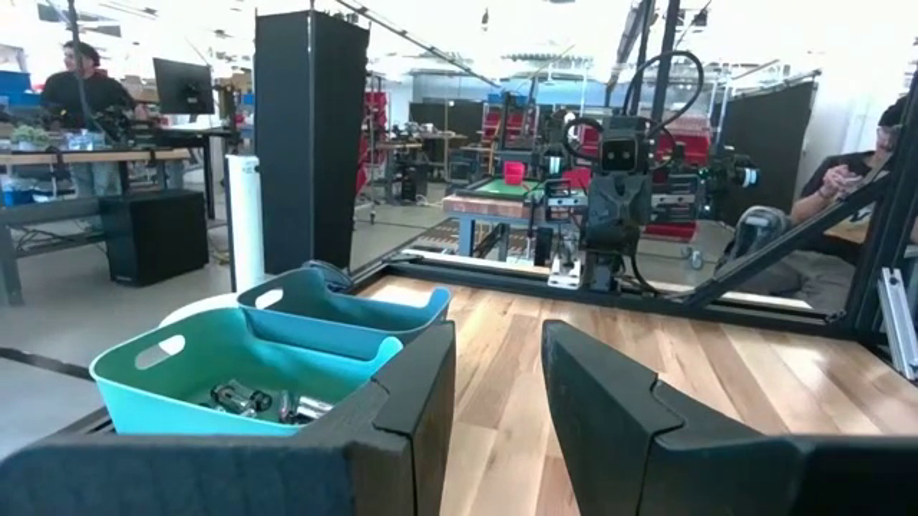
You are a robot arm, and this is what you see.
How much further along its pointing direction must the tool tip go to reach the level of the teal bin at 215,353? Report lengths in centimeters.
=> About 27.0 cm, forward only.
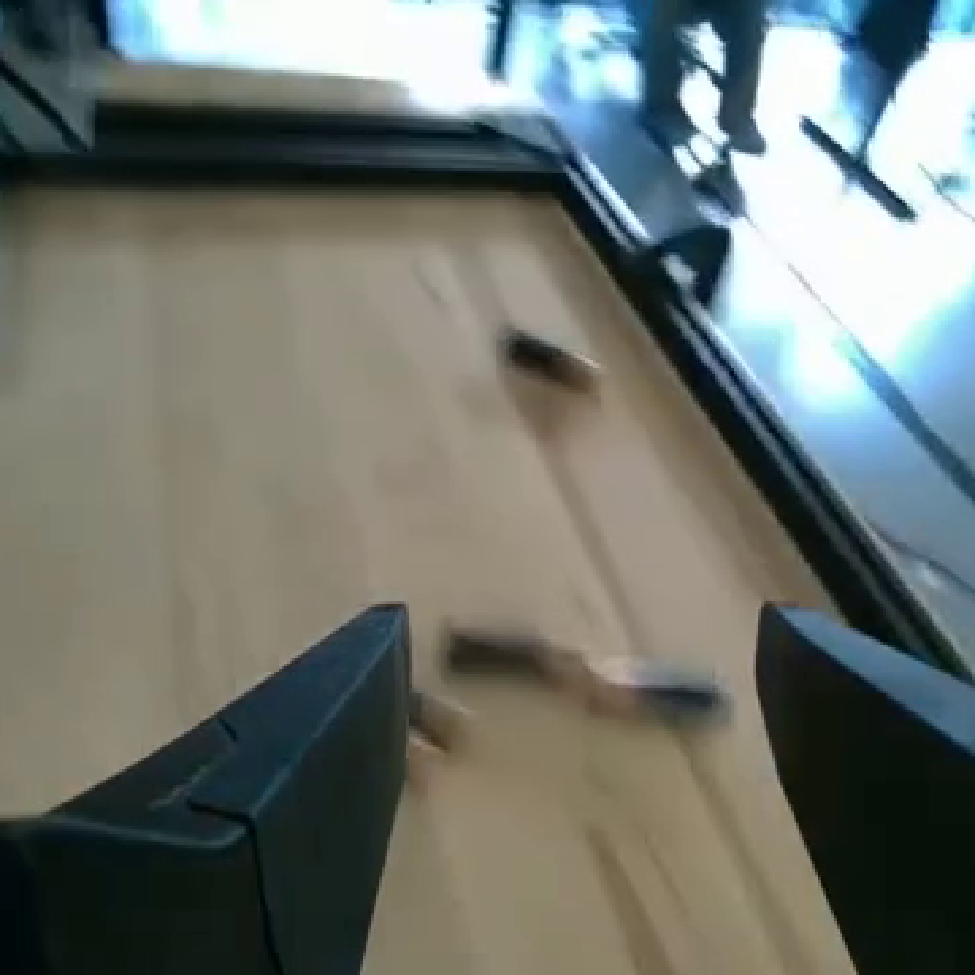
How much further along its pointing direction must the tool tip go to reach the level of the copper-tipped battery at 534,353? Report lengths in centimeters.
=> About 32.9 cm, forward only.
